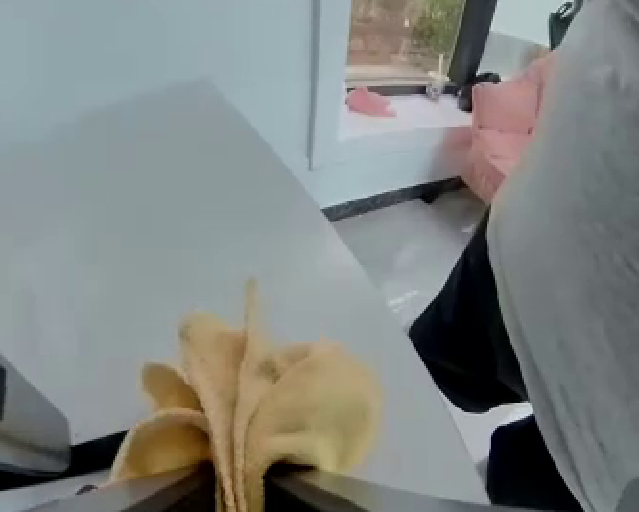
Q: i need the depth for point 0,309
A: 12 centimeters
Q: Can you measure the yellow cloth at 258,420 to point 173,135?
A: 29 centimeters
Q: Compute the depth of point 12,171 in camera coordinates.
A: 23 centimeters
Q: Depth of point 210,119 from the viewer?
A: 29 centimeters
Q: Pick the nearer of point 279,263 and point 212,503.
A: point 212,503
